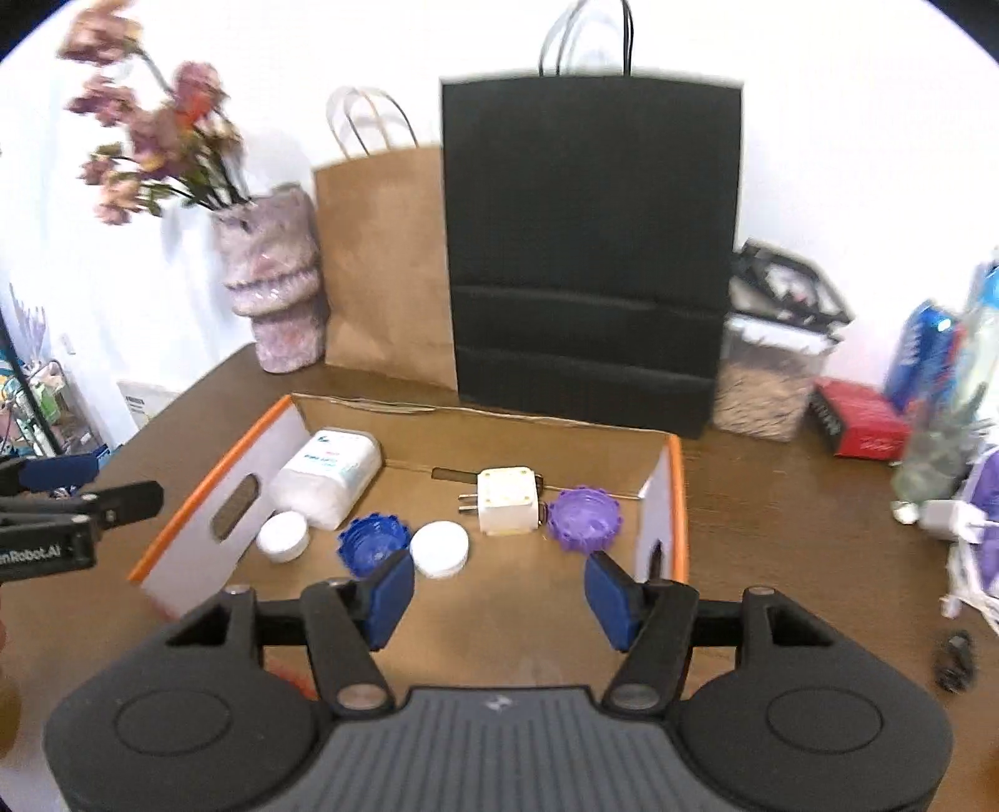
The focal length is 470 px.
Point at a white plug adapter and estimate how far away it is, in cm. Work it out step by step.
Position in the image: (508, 500)
Edges: (505, 468), (510, 534)
Size in pixels = sqrt((510 - 505)**2 + (534 - 468)**2) = 66 px
Real size ~ 5.0 cm
Distance = focal length * real size / size in pixels = 470 * 5.0 / 66 = 35.6 cm
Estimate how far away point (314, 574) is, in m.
0.32
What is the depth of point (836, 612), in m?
0.26
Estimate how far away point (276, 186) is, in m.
0.51
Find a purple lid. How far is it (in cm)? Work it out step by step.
Position in the image: (585, 517)
Edges: (547, 528), (621, 513)
Size in pixels = sqrt((621 - 547)**2 + (528 - 513)**2) = 76 px
Real size ~ 5.4 cm
Distance = focal length * real size / size in pixels = 470 * 5.4 / 76 = 33.4 cm
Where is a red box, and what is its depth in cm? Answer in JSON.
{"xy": [858, 418], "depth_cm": 36.6}
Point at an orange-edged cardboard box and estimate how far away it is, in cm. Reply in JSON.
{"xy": [206, 513], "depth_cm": 29.7}
